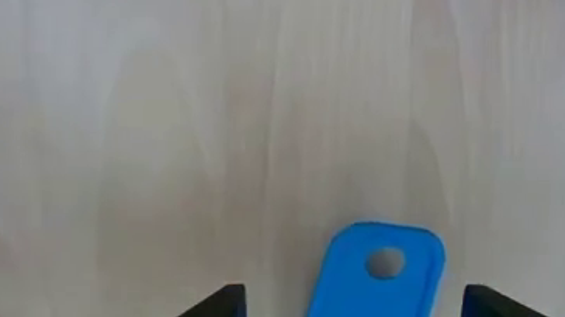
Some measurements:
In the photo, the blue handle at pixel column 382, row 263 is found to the right of the gripper.
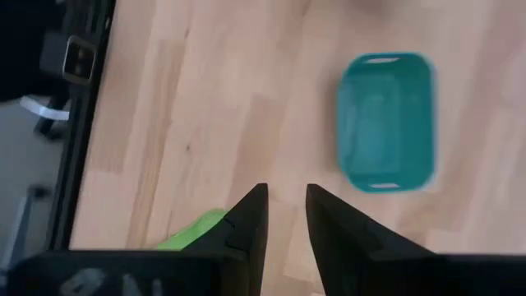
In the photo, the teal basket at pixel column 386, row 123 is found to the right of the gripper.
